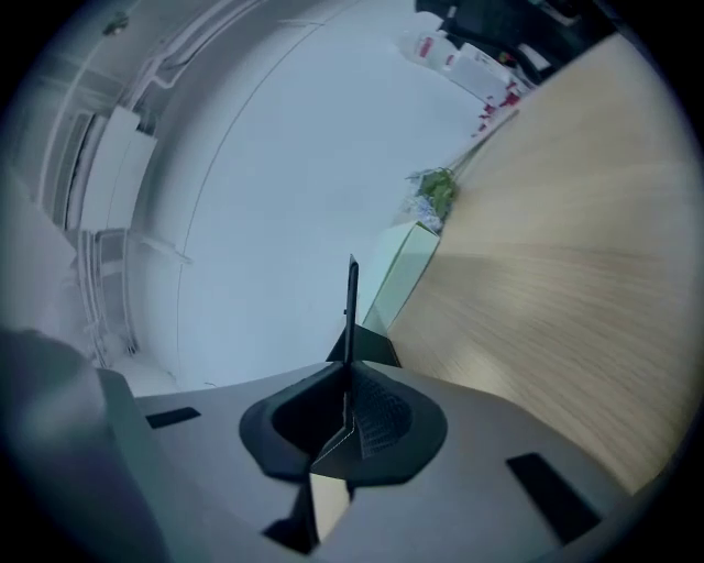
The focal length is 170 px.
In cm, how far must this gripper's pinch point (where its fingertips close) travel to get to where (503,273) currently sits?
17.5

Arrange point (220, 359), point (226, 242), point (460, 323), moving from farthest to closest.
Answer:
point (220, 359) > point (226, 242) > point (460, 323)

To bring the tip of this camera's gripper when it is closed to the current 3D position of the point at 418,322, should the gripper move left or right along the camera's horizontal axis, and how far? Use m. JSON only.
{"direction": "right", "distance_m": 0.115}

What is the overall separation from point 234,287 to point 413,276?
1.218m

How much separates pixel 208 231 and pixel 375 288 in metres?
1.323

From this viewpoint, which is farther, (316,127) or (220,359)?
(220,359)

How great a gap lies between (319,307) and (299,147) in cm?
103.9

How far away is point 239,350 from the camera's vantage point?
117.4 centimetres

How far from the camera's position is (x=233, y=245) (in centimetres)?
100.3

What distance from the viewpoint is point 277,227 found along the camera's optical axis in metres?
0.973

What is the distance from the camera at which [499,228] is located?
155mm

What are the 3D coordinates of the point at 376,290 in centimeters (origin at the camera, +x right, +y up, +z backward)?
(5.3, -2.4, -33.0)

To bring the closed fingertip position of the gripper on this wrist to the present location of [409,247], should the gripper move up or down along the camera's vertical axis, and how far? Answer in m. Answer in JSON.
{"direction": "up", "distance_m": 0.111}

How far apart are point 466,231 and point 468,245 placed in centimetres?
3.1

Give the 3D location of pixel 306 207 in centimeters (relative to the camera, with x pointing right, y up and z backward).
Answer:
(-26.5, 43.5, -94.5)

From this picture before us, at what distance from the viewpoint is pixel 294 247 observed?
99.8 cm

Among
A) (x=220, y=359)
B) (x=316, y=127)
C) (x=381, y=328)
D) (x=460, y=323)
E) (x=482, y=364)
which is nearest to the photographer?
(x=482, y=364)

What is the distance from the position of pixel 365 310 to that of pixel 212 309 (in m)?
1.380

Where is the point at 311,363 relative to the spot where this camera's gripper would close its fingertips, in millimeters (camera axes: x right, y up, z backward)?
(-285, -591, -1066)

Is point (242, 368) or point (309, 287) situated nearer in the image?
point (309, 287)

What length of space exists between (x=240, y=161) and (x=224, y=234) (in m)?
0.527

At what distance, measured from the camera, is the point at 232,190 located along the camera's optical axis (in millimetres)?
922

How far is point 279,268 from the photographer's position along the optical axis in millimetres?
1027

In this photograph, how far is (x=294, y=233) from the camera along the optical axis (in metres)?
0.979

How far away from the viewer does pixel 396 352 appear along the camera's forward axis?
26.3 cm

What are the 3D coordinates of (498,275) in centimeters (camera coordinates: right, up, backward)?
(15.4, 0.4, -13.9)

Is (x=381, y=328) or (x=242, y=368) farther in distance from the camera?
(x=242, y=368)
